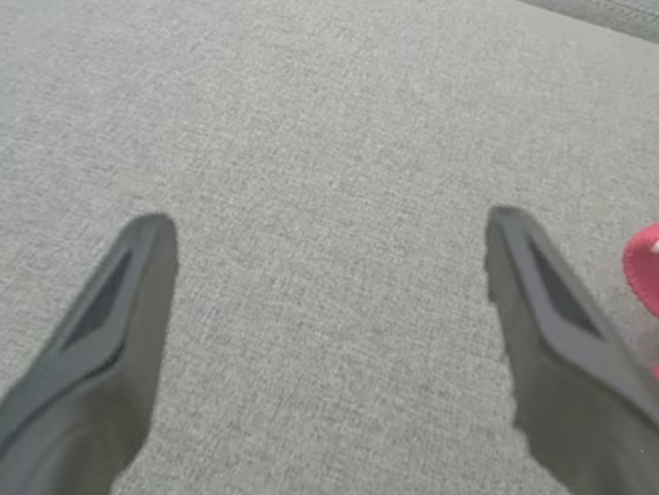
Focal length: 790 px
- estimated depth of the spot at pixel (103, 165): 279 millimeters.
- distance camera to the spot at pixel (236, 4): 390 millimeters.
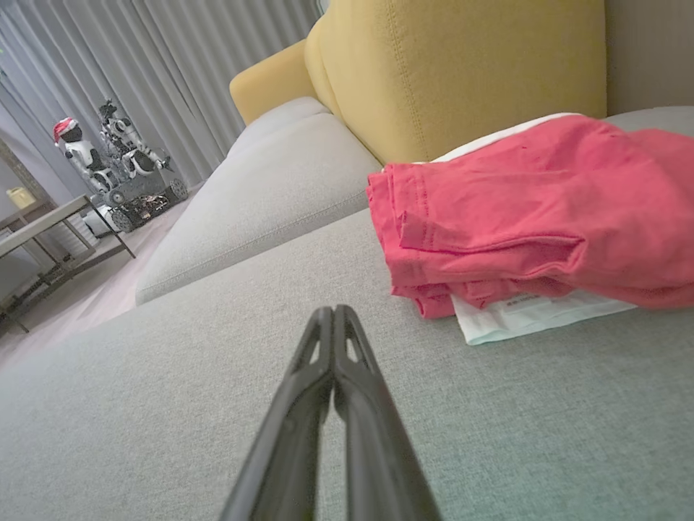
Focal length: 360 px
- estimated depth of the yellow fabric cushion at (460, 66): 497 millimeters.
- distance camera to the spot at pixel (452, 18): 471 millimeters.
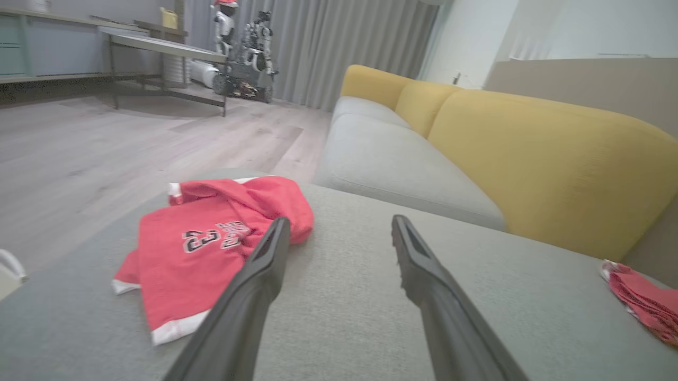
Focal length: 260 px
- estimated depth of the spot at pixel (319, 234): 356 millimeters.
- distance camera to the spot at pixel (416, 43): 3289 millimeters.
